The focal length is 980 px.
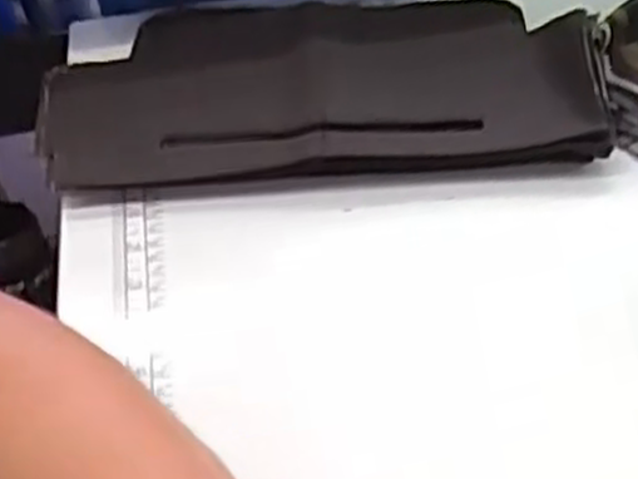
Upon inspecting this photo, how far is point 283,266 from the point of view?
48.2 centimetres

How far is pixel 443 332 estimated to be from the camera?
49.1cm

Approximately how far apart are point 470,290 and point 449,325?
2.4 cm

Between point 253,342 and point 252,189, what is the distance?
0.284ft

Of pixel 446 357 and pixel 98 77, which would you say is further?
pixel 98 77

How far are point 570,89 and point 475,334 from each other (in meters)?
0.130

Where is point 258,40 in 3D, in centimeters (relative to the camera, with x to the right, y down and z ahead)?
(-3.4, -11.4, 56.8)

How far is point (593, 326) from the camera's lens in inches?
18.84

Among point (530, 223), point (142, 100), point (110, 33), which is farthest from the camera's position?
point (110, 33)

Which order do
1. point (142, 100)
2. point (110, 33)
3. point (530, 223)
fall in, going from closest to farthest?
point (530, 223) → point (142, 100) → point (110, 33)

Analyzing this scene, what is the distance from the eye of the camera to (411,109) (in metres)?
0.491

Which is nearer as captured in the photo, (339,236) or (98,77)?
(339,236)

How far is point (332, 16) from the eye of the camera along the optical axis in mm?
566

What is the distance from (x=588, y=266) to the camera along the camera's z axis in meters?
0.465

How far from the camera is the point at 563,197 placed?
45.7 centimetres

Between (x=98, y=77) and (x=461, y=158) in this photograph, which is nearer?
(x=461, y=158)

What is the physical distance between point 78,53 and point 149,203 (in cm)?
15.0

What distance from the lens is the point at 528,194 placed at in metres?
0.461

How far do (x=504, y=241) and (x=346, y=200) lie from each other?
0.078 meters

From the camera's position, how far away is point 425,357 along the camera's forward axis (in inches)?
19.59

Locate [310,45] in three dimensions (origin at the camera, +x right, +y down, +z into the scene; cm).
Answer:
(-0.4, -10.7, 54.4)

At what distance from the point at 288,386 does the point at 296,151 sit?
0.128 meters

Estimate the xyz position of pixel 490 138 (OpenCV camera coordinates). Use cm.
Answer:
(8.2, -4.9, 46.5)
